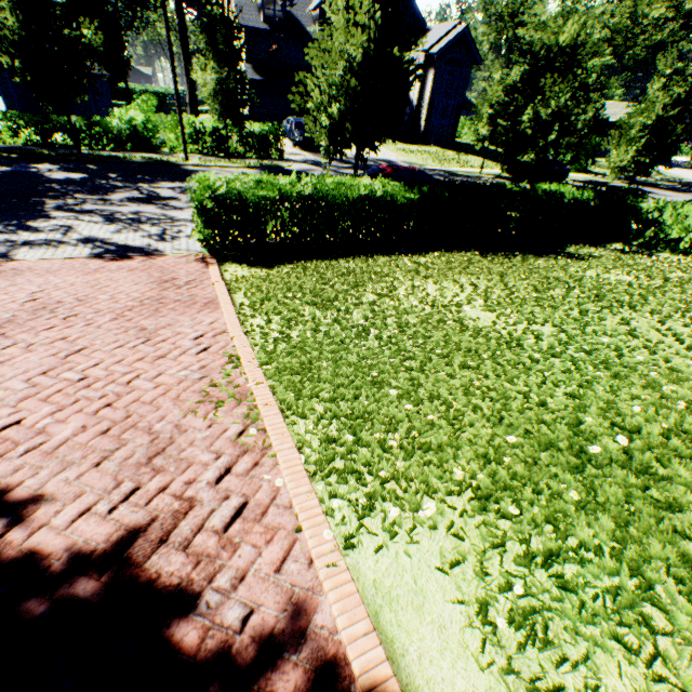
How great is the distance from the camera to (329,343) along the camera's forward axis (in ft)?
16.4

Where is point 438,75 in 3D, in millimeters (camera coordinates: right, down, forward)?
(8404, -24622, 31453)

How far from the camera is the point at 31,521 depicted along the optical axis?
247 cm

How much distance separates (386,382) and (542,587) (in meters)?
2.38

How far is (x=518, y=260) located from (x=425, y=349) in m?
6.63

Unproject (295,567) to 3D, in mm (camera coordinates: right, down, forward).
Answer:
(-336, 1479, 2314)

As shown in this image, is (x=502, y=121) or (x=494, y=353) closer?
(x=494, y=353)

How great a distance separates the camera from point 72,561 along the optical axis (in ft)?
7.42

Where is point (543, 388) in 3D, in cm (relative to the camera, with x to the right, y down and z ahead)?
(231, 50, 404)

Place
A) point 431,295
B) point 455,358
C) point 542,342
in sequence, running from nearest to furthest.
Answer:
point 455,358 → point 542,342 → point 431,295

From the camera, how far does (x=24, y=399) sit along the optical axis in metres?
3.61

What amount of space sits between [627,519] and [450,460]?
4.00 ft

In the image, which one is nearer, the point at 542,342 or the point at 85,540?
the point at 85,540

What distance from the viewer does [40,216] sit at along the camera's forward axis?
9.80 m

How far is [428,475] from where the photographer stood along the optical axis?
2.87 meters

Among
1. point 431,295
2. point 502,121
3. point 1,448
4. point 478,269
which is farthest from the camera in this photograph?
point 502,121

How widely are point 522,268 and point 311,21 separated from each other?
36985 mm

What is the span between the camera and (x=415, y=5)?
1283 inches

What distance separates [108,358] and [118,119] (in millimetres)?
21258

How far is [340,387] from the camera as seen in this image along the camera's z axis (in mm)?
4047

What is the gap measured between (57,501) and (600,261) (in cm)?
1242

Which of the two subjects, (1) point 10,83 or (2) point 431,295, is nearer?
(2) point 431,295

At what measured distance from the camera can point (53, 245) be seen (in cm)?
826
